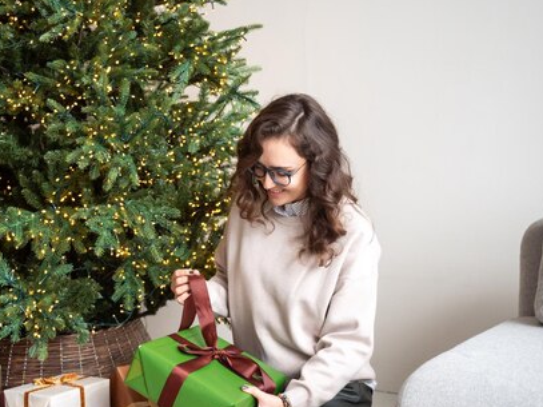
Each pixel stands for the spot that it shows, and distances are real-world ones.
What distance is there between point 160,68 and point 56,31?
395 mm

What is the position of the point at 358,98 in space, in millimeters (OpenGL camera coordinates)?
(323, 394, -2698)

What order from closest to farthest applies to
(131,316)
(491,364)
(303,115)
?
(491,364)
(303,115)
(131,316)

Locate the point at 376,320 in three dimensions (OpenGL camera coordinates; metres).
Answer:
(0.40, -0.45, -2.70)

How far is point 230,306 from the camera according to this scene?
2.10 meters

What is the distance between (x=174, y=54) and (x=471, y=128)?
1.08m

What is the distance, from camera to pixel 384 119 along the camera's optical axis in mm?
2664

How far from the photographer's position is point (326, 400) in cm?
178

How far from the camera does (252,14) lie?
2.87 metres

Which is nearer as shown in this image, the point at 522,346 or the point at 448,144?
the point at 522,346

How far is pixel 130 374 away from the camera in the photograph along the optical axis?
5.81 ft

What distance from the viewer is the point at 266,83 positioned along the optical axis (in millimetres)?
2847

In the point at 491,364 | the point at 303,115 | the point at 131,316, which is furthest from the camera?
the point at 131,316

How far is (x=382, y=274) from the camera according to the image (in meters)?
2.69

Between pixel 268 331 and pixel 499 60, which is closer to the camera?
pixel 268 331

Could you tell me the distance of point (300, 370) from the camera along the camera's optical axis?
6.15ft

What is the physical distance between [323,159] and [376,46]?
0.95 meters

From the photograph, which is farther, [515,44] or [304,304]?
[515,44]

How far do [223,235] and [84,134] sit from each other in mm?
536

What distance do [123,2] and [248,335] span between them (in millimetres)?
1063

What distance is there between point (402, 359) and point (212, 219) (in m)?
0.93

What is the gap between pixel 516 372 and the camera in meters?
1.37

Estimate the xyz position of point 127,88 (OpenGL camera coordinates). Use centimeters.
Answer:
(-42, 33, -205)
